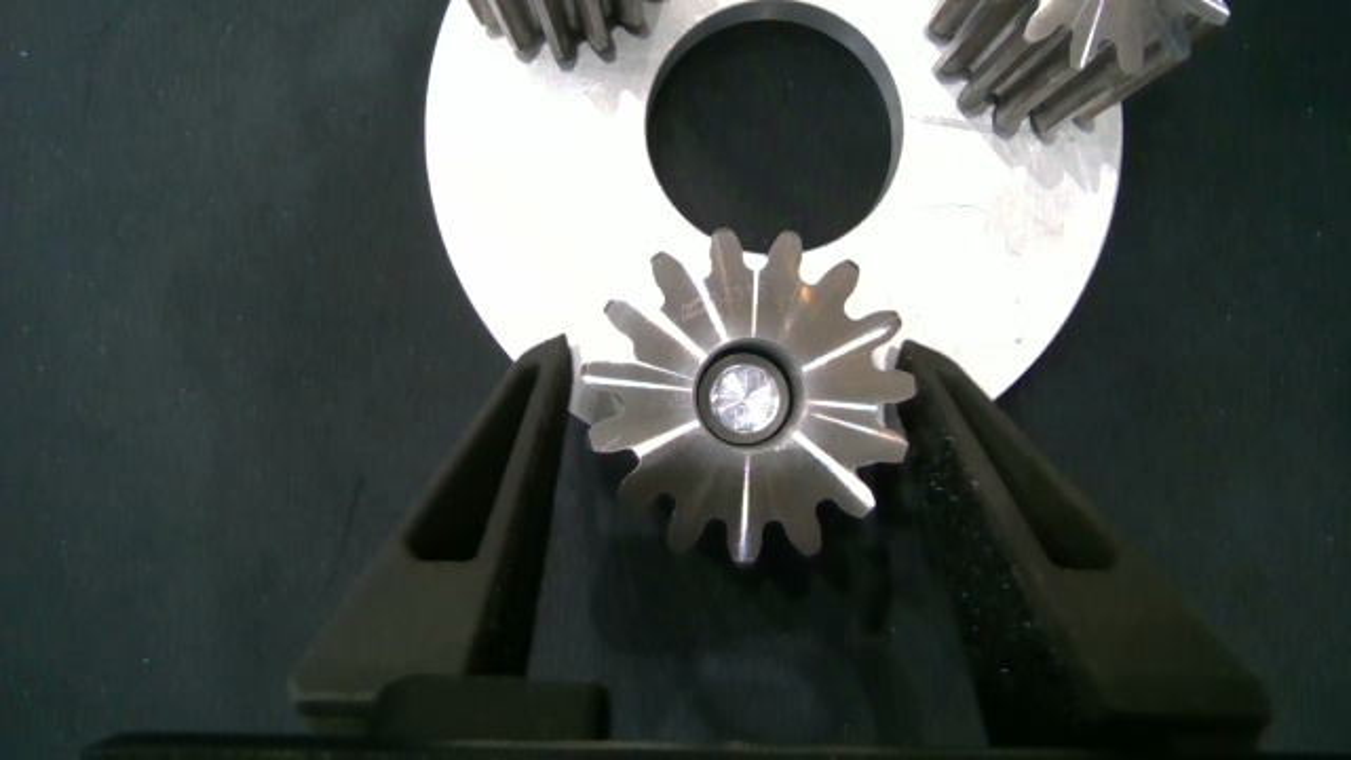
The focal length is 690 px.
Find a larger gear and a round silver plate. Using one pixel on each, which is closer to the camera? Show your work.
Larger gear: pixel (752, 391), depth ~ 10.3 cm
Round silver plate: pixel (974, 245), depth ~ 13.7 cm
Comparison: 10.3 < 13.7
Answer: larger gear
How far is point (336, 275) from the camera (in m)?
0.14
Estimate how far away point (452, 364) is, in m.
0.14
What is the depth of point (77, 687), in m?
0.14
